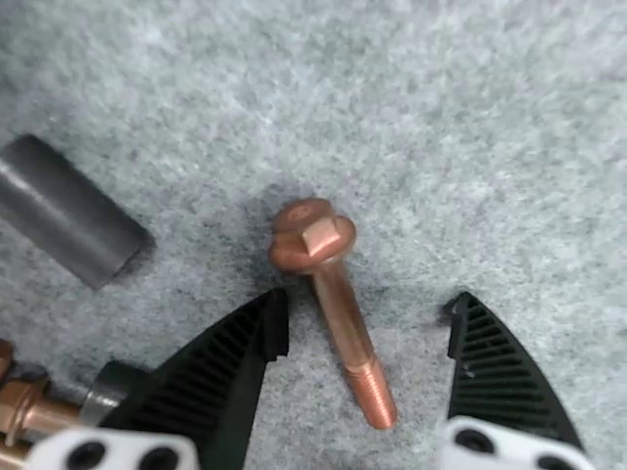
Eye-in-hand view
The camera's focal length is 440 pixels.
In this picture, how far from the camera is the lone copper bolt near (331, 284)? (in cm)
Answer:
10.2 centimeters
Distance from the lone copper bolt near (331, 284) to point (506, 119)? (in cm)
Answer:
5.1 centimeters
Estimate the distance between the camera and point (60, 24). (in cm)
Answer:
8.8 centimeters
How far away from the viewer does point (405, 350) sit? (in cm)
Answer:
11.9 centimeters
How far from the camera would you say point (506, 119) is? (in cm)
Answer:
9.4 centimeters
How much distance separates the camera from point (210, 198)? (in cm)
Answer:
10.5 centimeters
